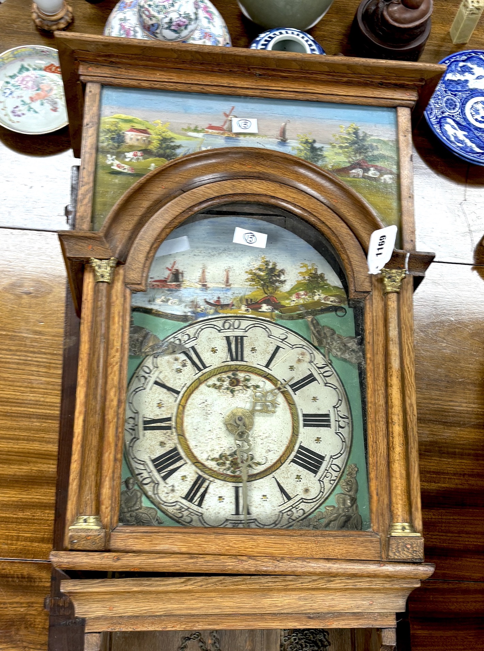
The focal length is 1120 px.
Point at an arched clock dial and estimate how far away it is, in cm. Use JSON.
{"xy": [238, 426], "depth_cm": 122.7}
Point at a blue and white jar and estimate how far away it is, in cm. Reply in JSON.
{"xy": [287, 42], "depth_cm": 146.0}
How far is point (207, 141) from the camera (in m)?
1.29
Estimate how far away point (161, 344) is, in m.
1.25
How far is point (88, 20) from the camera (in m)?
1.60
